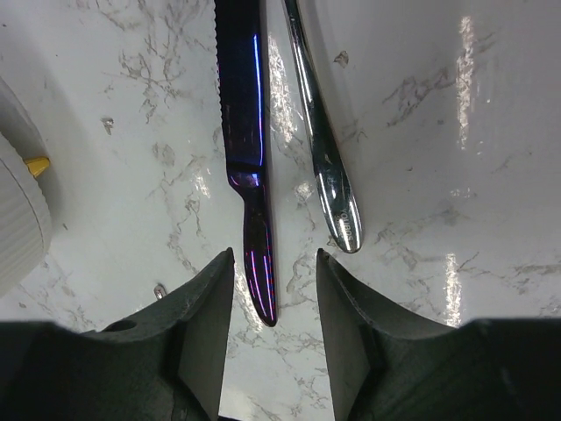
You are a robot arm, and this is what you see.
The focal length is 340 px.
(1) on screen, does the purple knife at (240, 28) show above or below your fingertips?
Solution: above
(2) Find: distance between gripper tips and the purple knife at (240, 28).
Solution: 91mm
